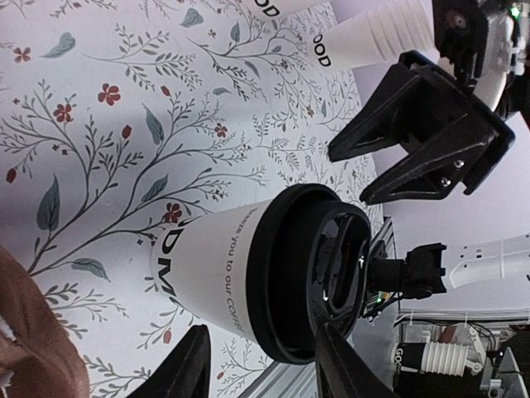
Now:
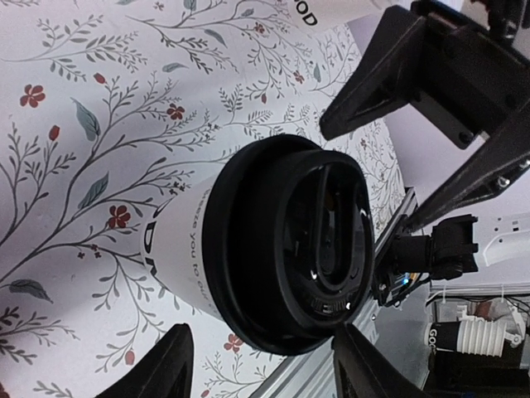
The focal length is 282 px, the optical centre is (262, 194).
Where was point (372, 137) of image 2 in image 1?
[361, 169]
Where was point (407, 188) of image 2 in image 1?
[385, 217]
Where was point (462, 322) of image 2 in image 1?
[427, 343]
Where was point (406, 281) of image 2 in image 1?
[379, 300]
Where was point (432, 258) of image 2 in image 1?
[405, 279]
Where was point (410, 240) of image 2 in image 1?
[386, 263]
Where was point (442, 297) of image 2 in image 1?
[409, 319]
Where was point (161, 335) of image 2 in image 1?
[194, 320]
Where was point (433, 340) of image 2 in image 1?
[399, 358]
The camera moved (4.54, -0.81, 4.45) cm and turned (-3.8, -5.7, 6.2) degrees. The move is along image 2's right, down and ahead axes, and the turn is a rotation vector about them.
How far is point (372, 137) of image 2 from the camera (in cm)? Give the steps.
Match in image 1: (361, 169)
Lens distortion: too large to triangulate
Depth by eye: about 44.8 cm
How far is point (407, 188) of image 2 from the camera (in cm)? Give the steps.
Match in image 1: (385, 217)
Lens distortion: too large to triangulate
Depth by eye: about 59.0 cm
